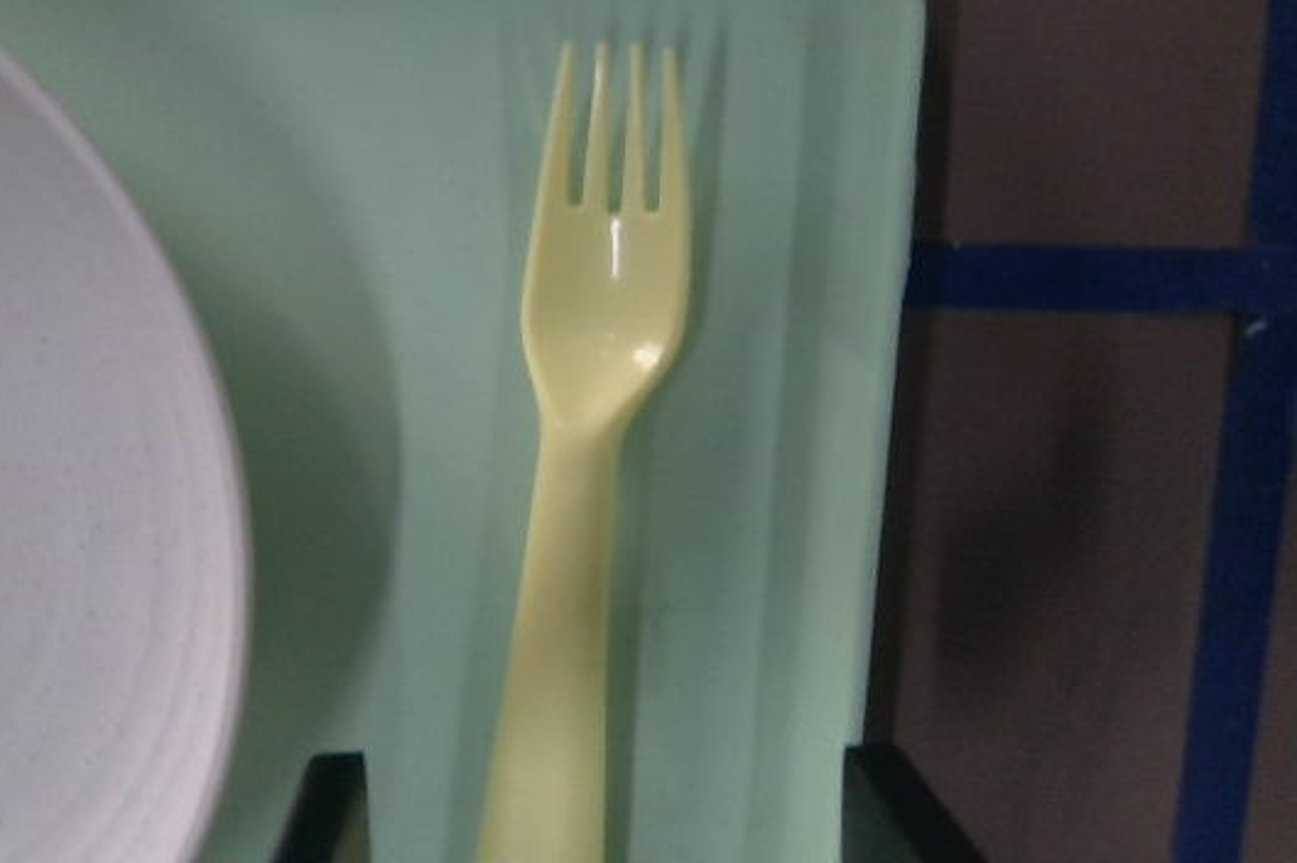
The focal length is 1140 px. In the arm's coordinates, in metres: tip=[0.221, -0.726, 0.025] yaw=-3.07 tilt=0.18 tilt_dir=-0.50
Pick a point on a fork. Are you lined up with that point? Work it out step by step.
Fork: pixel (606, 258)
Going straight down, the gripper lands at: (614, 758)
Error right in the image ≈ 0.002 m
Error up in the image ≈ 0.079 m
Image right, in the arm's axes = (cos(yaw), sin(yaw)) = (cos(-3.07), sin(-3.07)) = (-0.997, -0.072)
Image up, in the arm's axes = (-sin(yaw), cos(yaw)) = (0.072, -0.997)
Move = error right * image right + error up * image up = 0.002 * (-0.997, -0.072) + 0.079 * (0.072, -0.997) = (0.004, -0.079) m
New position = tip + move = (0.221, -0.726) + (0.004, -0.079) = (0.225, -0.805) m
Length of the move = sqrt(0.004^2 + (-0.079)^2) = 0.079 m
Lined up (within 0.02 m)? 0.079 >= 0.02, so no
